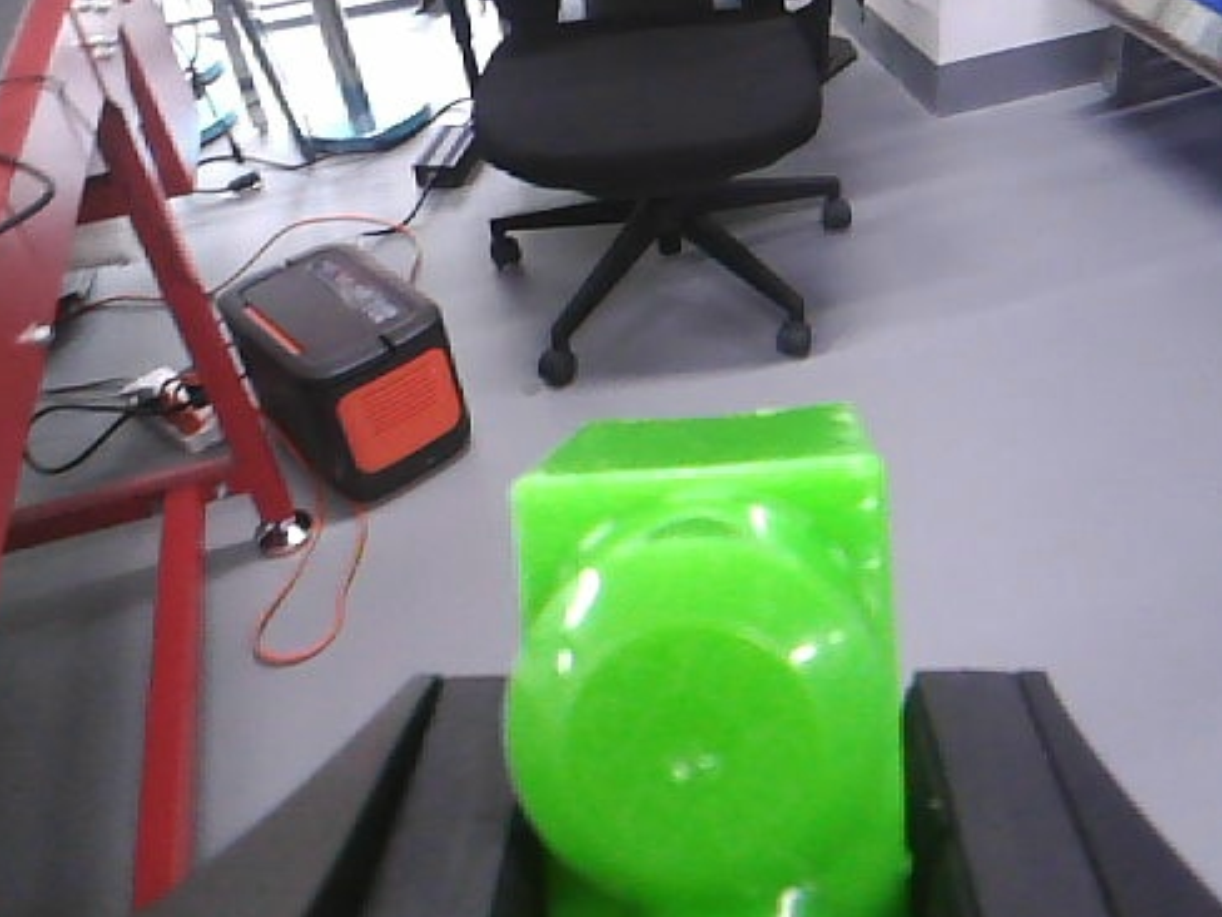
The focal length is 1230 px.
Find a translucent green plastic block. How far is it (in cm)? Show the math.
Pixel: (704, 760)
Opposite edges: (509, 745), (897, 729)
Span in the image = √((897 - 509)² + (745 - 729)²) = 388 px
True span ≈ 2.9 cm
Depth = focal length · true span / span in the image = 1230 · 2.9 / 388 = 9.2 cm
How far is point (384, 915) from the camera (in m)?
0.085
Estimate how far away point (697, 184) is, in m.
1.706
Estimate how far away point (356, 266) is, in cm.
179.9
